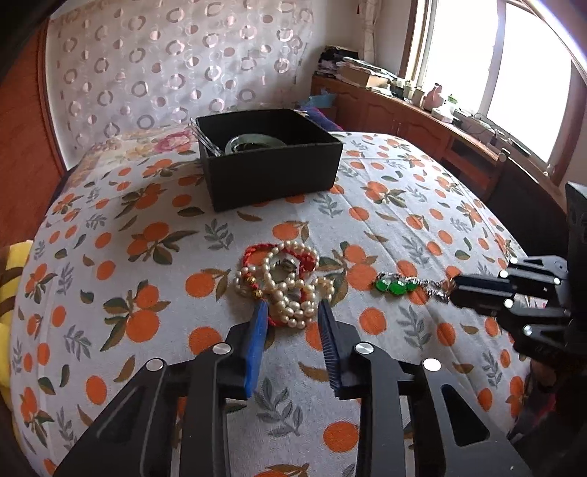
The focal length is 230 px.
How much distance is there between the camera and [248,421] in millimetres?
94

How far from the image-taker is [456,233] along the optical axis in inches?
8.60

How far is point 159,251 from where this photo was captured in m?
0.16

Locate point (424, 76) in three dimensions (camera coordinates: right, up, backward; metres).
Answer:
(1.121, 1.477, -1.248)

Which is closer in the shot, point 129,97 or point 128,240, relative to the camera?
point 128,240

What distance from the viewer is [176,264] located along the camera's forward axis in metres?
0.16

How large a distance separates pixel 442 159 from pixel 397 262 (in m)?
1.30

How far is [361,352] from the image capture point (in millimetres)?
74

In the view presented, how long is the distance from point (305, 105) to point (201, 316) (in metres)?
1.92

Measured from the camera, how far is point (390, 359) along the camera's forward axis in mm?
71

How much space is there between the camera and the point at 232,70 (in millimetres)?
1430

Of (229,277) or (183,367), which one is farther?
(229,277)

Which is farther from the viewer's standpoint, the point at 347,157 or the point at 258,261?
the point at 347,157

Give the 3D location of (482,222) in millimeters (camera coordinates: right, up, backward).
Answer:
(282, 40, -247)

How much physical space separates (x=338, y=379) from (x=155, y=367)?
6.5cm

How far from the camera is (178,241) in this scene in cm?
17.0

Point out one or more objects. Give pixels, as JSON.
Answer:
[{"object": "glass dish", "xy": [257, 142]}]

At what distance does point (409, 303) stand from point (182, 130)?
1.28 meters
